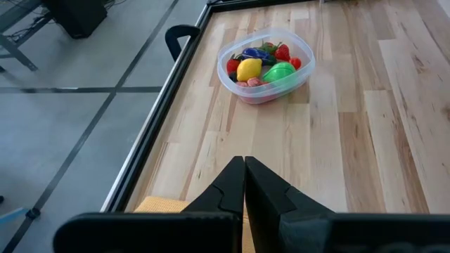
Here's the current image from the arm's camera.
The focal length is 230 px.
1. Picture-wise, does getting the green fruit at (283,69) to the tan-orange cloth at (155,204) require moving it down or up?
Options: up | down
down
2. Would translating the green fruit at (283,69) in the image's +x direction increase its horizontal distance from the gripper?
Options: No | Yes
Yes
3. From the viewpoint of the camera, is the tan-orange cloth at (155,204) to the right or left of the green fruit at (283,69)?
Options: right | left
left
